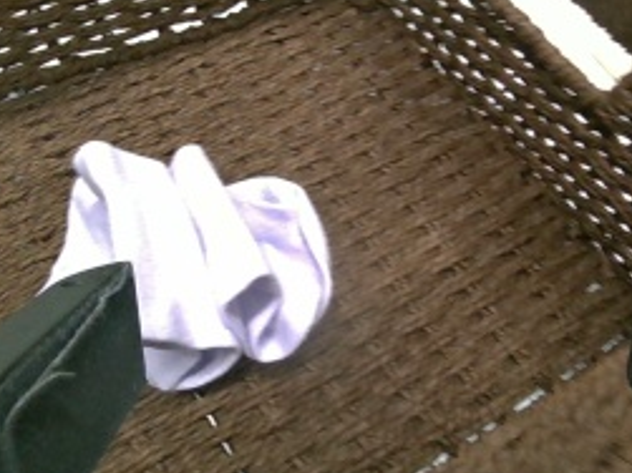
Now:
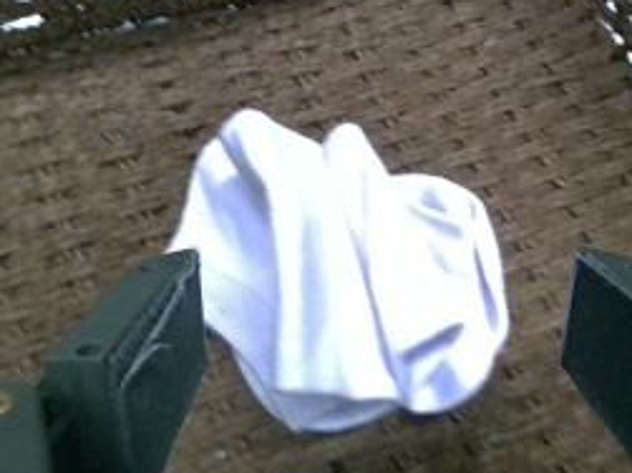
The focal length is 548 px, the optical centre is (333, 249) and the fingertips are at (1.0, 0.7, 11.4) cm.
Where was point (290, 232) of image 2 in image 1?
[124, 226]
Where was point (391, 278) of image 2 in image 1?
[221, 256]
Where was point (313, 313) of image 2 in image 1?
[149, 284]
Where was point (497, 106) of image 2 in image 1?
[327, 117]
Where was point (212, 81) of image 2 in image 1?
[86, 130]
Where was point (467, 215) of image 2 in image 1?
[294, 202]
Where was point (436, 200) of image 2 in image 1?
[272, 194]
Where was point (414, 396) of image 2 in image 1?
[257, 348]
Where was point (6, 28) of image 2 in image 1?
out of view
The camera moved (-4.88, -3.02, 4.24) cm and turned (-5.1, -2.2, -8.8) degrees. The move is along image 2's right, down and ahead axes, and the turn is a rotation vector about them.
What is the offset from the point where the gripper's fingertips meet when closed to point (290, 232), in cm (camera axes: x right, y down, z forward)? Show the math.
Same point in image 1: (124, 226)
Lens distortion: small
With the camera's turn undone = (124, 226) rotated by (5.1, 2.2, 8.8) degrees = (155, 148)
Parallax in x = 155 - 290 = -135 px
Pixels from centre = 155 - 333 = -178 px
Depth = (focal length * move right - pixels from centre * move ahead) / parallax = (548 * (-4.88) - (-178) * 4.24) / (-135) = (-2674.24 - (-754.72)) / (-135) = -1919.52 / (-135) = 14.2 cm
Right of the camera = (x - centre x) * depth / focal length = (290 - 333) * 14.2 / 548 = -1.1 cm
Down from the camera = (y - centre y) * depth / focal length = (232 - 249) * 14.2 / 548 = -0.4 cm
From the fingertips = (right, down, depth) - fingertips = (-1.1, -0.4, 14.2) - (1.0, 0.7, 11.4) = (-2.1, -1.1, 2.8) cm
Between the fingers? no
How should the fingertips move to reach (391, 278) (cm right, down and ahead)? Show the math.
Same point in image 1: (221, 256)
Lens distortion: small
With the camera's turn undone = (221, 256) rotated by (5.1, 2.2, 8.8) degrees = (246, 192)
Parallax in x = 246 - 391 = -145 px
Pixels from centre = 246 - 333 = -87 px
Depth = (focal length * move right - pixels from centre * move ahead) / parallax = (548 * (-4.88) - (-87) * 4.24) / (-145) = (-2674.24 - (-368.88)) / (-145) = -2305.36 / (-145) = 15.9 cm
Right of the camera = (x - centre x) * depth / focal length = (391 - 333) * 15.9 / 548 = 1.7 cm
Down from the camera = (y - centre y) * depth / focal length = (278 - 249) * 15.9 / 548 = 0.8 cm
From the fingertips = (right, down, depth) - fingertips = (1.7, 0.8, 15.9) - (1.0, 0.7, 11.4) = (0.7, 0.1, 4.5) cm
Between the fingers? no
